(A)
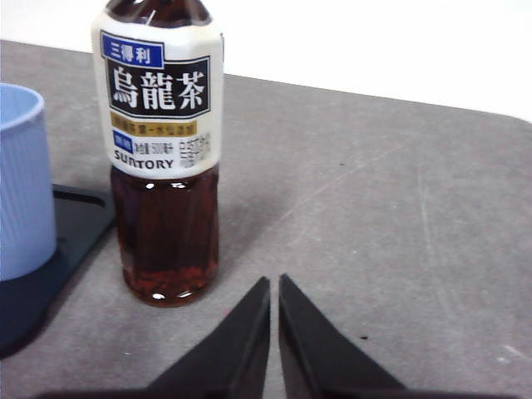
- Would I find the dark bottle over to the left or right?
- left
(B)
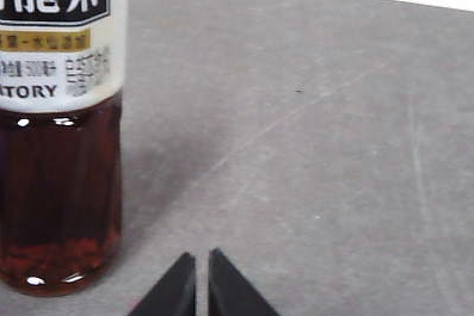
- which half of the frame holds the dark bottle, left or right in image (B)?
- left
